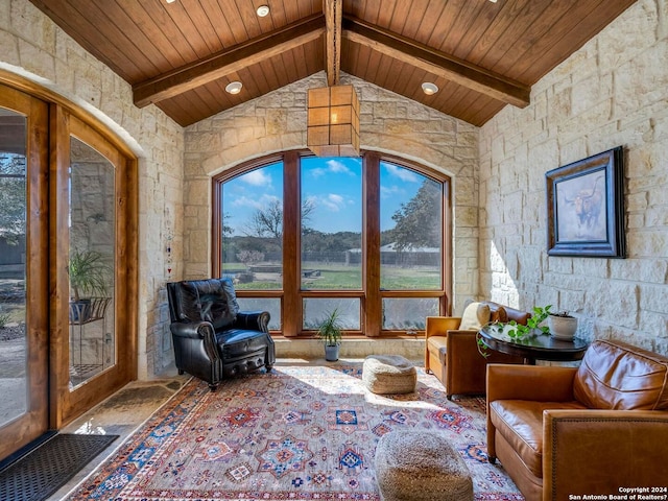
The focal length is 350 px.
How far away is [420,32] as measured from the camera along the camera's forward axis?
10.8 ft

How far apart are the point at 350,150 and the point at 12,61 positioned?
7.95 ft

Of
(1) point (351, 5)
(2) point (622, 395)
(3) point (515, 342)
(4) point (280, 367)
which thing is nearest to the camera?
(2) point (622, 395)

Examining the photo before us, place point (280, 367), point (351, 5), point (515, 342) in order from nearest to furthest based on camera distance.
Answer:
point (515, 342), point (351, 5), point (280, 367)

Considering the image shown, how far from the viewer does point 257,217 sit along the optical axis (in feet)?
15.3

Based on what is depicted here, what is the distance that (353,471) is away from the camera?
2.20m

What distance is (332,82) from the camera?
4.20 m

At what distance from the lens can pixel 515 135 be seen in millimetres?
3756

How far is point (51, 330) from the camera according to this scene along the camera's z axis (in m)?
2.65

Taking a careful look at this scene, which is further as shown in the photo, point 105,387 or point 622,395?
point 105,387

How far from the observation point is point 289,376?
380cm

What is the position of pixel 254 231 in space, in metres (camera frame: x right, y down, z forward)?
(-1.08, -0.26, 4.68)

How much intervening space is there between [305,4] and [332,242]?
2.65m

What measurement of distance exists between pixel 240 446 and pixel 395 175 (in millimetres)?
3622

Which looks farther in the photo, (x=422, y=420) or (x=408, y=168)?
(x=408, y=168)

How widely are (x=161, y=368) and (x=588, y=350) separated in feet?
13.4

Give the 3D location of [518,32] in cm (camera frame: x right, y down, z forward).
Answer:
(154, -181, 288)

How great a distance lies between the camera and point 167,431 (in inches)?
104

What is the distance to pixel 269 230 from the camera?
4668 millimetres

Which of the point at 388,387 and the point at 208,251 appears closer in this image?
the point at 388,387

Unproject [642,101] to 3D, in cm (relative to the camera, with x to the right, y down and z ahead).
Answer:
(203, -98, 227)

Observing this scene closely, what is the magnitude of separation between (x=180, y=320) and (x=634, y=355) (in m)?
3.73

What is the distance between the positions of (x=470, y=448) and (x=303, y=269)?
9.42ft
